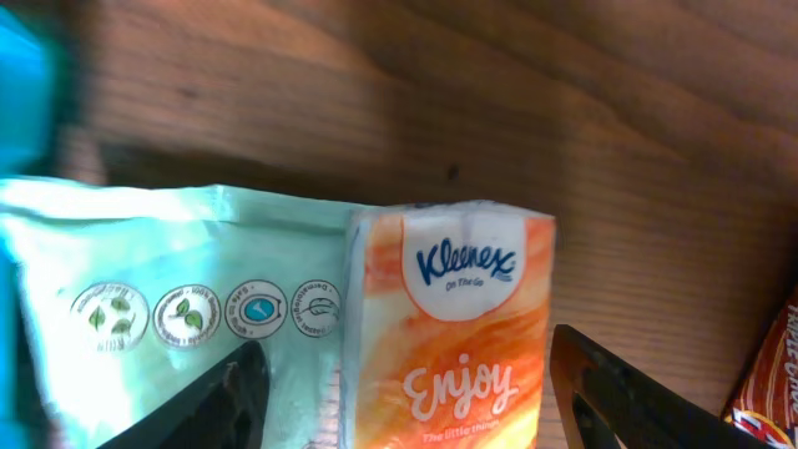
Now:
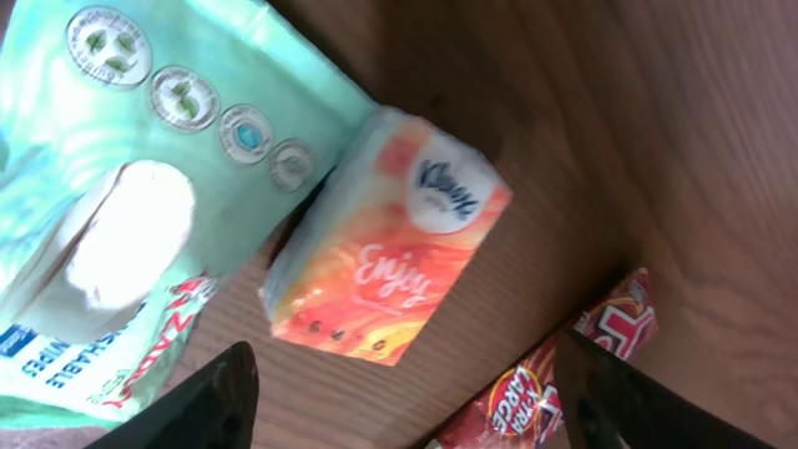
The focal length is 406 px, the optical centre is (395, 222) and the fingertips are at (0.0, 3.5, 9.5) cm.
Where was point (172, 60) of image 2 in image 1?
[163, 290]
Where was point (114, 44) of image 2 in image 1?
[111, 312]
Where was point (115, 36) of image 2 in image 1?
[109, 305]
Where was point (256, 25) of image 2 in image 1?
[221, 201]
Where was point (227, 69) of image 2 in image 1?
[213, 257]
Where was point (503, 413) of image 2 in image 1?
out of view
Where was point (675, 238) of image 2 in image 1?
out of view
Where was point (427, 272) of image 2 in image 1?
[500, 360]
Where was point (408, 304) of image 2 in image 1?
[499, 408]
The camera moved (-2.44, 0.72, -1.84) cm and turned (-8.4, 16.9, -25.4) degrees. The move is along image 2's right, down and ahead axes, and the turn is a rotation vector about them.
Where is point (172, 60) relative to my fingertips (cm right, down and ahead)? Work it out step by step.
Match in image 1: (163, 290)
Lens distortion: small
Corrected for the turn = (163, 290) rotated by (8.4, -16.9, 25.4) degrees = (-28, 76)
Disparity in x = -28 - 172 = -200 px
Pixels from centre = -28 - 395 = -423 px
Depth = (focal length · move right - pixels from centre · move ahead) / disparity = (406 · (-2.44) - (-423) · (-1.84)) / (-200) = (-990.64 - 778.32) / (-200) = -1768.96 / (-200) = 8.8 cm
Right of the camera = (x - centre x) · depth / focal length = (172 - 395) · 8.8 / 406 = -4.8 cm
Down from the camera = (y - centre y) · depth / focal length = (60 - 222) · 8.8 / 406 = -3.5 cm
Offset = (right, down, depth) - fingertips = (-4.8, -3.5, 8.8) - (0.0, 3.5, 9.5) = (-4.8, -7.0, -0.7) cm
Would the fingertips close on that exact spot? no
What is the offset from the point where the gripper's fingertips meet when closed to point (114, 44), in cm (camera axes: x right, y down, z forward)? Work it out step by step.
Match in image 1: (111, 312)
Lens distortion: small
Corrected for the turn = (111, 312) rotated by (8.4, -16.9, 25.4) degrees = (-122, 67)
Disparity in x = -122 - 114 = -236 px
Pixels from centre = -122 - 395 = -517 px
Depth = (focal length · move right - pixels from centre · move ahead) / disparity = (406 · (-2.44) - (-517) · (-1.84)) / (-236) = (-990.64 - 951.28) / (-236) = -1941.92 / (-236) = 8.2 cm
Right of the camera = (x - centre x) · depth / focal length = (114 - 395) · 8.2 / 406 = -5.7 cm
Down from the camera = (y - centre y) · depth / focal length = (44 - 222) · 8.2 / 406 = -3.6 cm
Offset = (right, down, depth) - fingertips = (-5.7, -3.6, 8.2) - (0.0, 3.5, 9.5) = (-5.7, -7.1, -1.3) cm
Would the fingertips close on that exact spot? no
